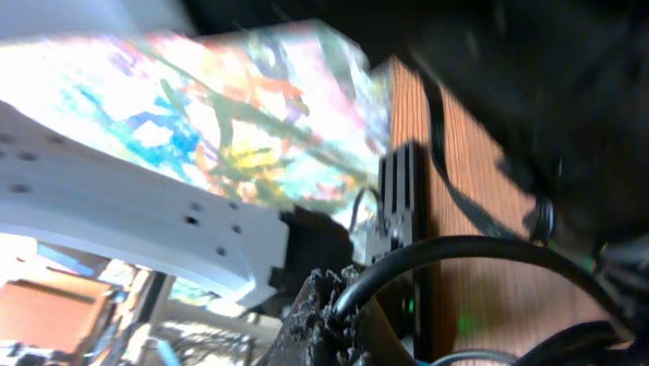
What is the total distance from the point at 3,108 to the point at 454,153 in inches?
15.02

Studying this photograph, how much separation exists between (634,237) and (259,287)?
0.197 m

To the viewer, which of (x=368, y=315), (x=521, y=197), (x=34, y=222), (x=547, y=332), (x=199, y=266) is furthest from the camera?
(x=521, y=197)

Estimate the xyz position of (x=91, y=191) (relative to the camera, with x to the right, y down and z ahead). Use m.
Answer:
(-0.132, 0.005, 0.200)

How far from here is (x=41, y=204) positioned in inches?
7.19

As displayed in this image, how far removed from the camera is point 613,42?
0.280 ft

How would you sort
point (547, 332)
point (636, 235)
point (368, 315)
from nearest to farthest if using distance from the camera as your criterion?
point (368, 315)
point (636, 235)
point (547, 332)

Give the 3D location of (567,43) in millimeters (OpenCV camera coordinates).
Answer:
(61, -35, 87)

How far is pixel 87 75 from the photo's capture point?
0.960 meters

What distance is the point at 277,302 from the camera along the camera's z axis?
24.7 cm

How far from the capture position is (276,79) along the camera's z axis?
88.7 cm

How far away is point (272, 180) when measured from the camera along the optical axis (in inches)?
51.02

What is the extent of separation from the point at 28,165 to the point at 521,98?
231 millimetres

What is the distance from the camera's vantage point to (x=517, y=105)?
0.324ft

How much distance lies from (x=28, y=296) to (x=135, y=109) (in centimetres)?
172.5

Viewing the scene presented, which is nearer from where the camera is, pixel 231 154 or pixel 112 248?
pixel 112 248

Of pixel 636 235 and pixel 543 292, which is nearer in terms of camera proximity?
pixel 636 235

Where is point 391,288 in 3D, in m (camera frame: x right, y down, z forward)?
(0.062, 0.098, 0.329)

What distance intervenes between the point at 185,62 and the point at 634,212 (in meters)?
0.943

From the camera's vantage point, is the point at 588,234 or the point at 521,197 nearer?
the point at 588,234

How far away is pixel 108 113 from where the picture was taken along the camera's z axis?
1.086 m

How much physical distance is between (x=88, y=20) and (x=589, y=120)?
0.123 metres

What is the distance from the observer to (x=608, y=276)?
0.117 metres
